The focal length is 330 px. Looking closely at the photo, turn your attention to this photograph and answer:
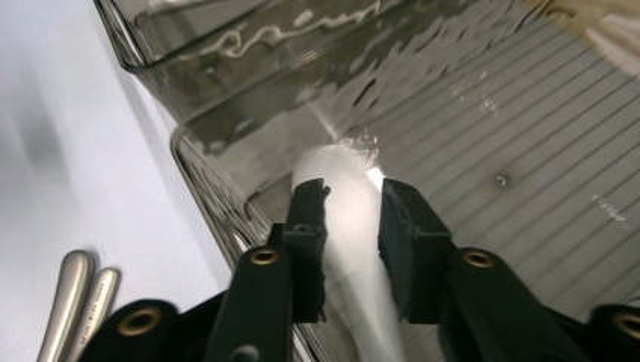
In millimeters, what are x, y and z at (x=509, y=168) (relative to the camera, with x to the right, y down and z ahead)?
(106, -7, 182)

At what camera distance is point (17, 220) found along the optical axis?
0.20 m

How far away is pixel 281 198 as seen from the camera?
19.0cm

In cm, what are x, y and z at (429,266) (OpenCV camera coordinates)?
(2.4, 1.9, 7.3)

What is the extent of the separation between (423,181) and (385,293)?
0.07m

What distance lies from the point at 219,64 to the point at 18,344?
0.599 feet

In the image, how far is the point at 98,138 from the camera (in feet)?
0.73

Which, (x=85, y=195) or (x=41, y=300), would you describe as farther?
(x=85, y=195)

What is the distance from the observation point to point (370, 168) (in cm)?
19.1

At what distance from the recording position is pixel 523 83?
7.98 inches

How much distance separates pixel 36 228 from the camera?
201mm

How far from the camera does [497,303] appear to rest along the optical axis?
5.6 cm

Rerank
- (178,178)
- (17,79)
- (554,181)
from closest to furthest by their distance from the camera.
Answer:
(554,181) → (178,178) → (17,79)

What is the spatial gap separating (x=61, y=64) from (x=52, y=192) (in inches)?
4.56

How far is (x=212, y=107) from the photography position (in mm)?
126

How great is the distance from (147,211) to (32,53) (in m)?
0.19

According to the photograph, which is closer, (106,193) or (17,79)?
(106,193)

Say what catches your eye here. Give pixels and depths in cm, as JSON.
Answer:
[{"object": "white spoon", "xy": [347, 227], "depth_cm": 17.8}, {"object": "bin", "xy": [196, 174], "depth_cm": 12.3}, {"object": "knife handle", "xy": [64, 300], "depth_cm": 17.8}]
